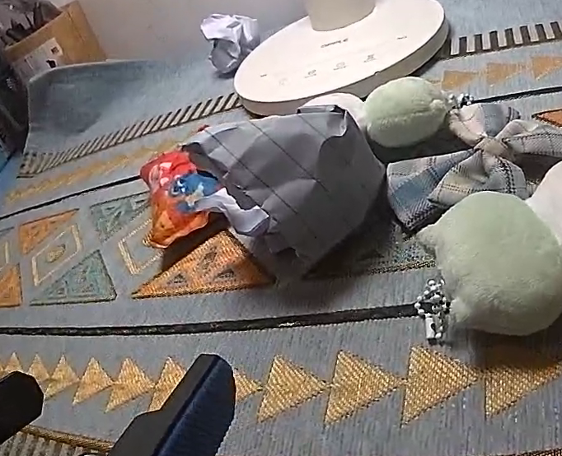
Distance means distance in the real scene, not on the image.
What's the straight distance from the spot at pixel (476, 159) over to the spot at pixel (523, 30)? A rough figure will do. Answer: ~6 inches
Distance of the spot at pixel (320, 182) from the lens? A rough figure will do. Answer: ~7 inches
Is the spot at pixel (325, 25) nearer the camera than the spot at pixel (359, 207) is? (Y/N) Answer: N
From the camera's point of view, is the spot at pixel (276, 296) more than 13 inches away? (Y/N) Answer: N
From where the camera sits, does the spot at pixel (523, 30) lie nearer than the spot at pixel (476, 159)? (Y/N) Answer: N
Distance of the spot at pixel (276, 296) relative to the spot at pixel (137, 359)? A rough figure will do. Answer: ~3 inches
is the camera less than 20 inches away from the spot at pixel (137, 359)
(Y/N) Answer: Y
